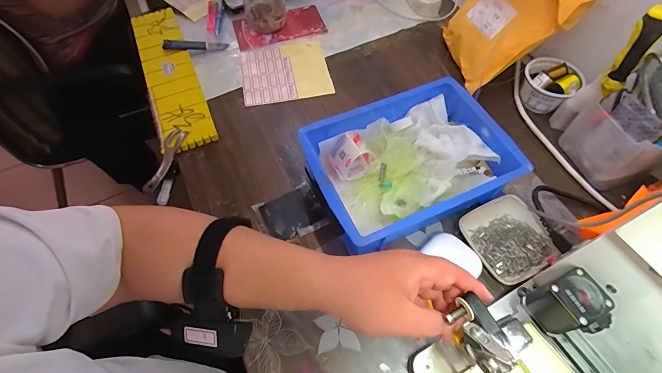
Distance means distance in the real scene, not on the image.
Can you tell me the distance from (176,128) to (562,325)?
547 mm

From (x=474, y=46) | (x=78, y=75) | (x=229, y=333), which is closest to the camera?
(x=229, y=333)

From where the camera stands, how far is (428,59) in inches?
24.47

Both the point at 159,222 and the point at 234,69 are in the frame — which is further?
the point at 234,69

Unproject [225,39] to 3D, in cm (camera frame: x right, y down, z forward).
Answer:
(-20.0, -27.9, 66.3)

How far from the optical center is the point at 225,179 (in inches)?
20.05

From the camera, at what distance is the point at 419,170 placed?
452mm

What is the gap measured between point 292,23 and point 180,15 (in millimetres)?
240

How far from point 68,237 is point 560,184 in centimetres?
57.8

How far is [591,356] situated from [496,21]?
47.1cm

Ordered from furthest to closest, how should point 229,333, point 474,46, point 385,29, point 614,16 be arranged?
point 385,29, point 474,46, point 614,16, point 229,333

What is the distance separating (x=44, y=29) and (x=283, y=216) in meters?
0.743

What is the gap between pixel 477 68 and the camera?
0.576 meters

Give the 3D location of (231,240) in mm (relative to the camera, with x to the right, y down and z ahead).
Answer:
(-90, 49, 315)

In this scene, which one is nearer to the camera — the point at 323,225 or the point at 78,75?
the point at 323,225

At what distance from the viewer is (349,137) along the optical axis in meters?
0.460

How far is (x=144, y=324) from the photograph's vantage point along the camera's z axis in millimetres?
440

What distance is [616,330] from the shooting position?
0.321m

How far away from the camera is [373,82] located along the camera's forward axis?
2.004 ft

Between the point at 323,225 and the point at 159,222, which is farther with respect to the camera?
the point at 323,225

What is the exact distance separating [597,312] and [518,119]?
1.098 feet

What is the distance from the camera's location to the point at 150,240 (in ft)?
1.115

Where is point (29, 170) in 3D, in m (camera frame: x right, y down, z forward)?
(-0.764, -0.040, 0.883)
